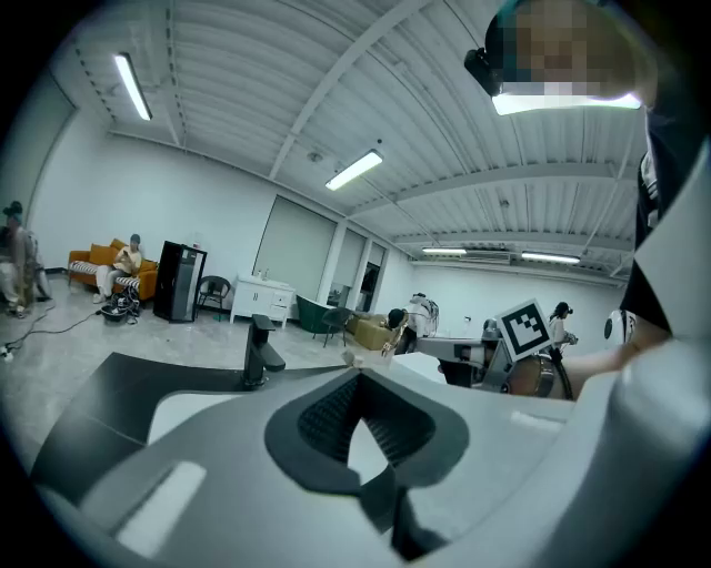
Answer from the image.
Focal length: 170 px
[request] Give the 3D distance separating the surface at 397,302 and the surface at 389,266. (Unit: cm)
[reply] 106.5 centimetres.
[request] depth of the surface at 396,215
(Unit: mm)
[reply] 3308 millimetres.
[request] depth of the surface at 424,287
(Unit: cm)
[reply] 468.9 centimetres.
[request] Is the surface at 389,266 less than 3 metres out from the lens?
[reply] No.
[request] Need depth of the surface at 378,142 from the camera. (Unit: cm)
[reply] 159.2 centimetres.
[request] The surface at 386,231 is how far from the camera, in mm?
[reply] 4280 millimetres.
